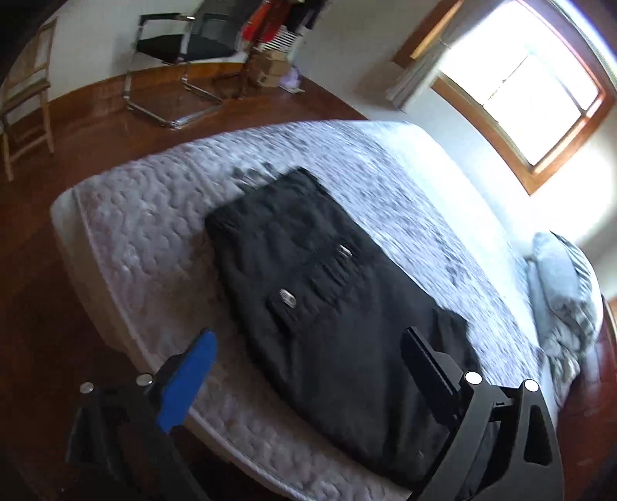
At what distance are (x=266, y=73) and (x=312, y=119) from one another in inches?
23.95

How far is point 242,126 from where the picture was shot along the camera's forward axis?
1256 millimetres

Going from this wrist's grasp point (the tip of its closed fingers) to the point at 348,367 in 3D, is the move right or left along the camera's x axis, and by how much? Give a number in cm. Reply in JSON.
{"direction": "right", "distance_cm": 3.5}

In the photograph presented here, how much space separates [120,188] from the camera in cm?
20.6

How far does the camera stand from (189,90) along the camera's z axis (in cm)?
120.6

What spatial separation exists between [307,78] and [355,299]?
8.340 ft

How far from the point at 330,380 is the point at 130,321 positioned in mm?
183

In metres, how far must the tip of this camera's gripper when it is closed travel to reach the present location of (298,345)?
0.06

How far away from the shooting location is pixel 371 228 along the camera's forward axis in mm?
391

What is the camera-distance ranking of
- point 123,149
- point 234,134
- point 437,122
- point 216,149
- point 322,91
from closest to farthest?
point 216,149
point 234,134
point 123,149
point 437,122
point 322,91

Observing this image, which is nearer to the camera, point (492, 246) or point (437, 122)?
point (492, 246)

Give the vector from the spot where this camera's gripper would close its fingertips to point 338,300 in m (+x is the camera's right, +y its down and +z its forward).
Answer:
(0.028, 0.001, 0.089)

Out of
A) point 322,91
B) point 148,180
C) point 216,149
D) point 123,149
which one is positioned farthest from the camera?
point 322,91

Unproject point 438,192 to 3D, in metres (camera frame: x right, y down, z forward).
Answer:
(0.483, -0.259, 0.760)

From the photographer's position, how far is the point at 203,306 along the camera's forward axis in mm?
200

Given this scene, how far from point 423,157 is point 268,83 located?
1.63 m

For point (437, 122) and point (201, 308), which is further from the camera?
point (437, 122)

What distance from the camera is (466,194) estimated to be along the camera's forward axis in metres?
1.00

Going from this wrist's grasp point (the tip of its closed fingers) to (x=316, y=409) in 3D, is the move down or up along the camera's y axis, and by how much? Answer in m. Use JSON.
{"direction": "down", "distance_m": 0.083}

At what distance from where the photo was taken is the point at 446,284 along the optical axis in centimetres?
43.8

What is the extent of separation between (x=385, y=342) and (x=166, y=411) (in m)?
0.21

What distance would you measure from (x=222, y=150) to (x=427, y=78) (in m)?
1.87

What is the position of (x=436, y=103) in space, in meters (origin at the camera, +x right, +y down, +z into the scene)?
(1.052, -1.303, 1.404)

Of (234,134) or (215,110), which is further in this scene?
(215,110)

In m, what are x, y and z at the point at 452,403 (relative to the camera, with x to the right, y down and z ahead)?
(0.051, 0.050, 0.062)

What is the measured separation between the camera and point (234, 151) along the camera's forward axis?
0.32 m

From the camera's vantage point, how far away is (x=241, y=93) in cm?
138.4
